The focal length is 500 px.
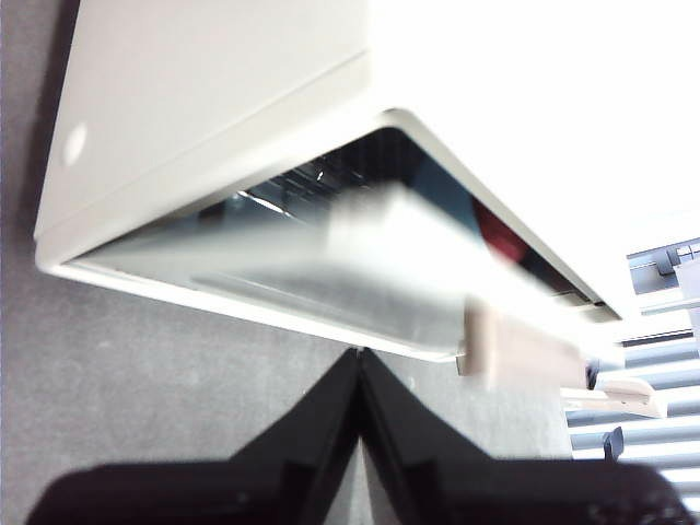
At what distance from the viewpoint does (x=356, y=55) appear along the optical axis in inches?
4.44

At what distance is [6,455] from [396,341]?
0.27m

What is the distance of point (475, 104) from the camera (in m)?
0.16

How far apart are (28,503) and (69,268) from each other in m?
0.10

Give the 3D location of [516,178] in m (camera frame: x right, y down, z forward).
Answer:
(0.058, -0.031, 0.183)

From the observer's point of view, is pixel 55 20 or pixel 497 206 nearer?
pixel 497 206

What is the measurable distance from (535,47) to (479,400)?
462 millimetres

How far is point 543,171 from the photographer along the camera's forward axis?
214mm

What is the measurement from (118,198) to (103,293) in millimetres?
112

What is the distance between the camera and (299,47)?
0.12 m

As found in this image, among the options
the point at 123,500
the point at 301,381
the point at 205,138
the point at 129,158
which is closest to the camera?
the point at 123,500

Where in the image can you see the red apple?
[498, 232]

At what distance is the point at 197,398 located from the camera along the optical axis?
28.7 cm

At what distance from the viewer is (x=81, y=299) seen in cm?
24.6

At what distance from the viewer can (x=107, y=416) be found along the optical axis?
24.3 centimetres

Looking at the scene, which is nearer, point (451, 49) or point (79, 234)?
point (451, 49)

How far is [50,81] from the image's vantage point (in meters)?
0.26

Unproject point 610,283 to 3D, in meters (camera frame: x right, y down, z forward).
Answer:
(0.149, 0.012, 0.294)
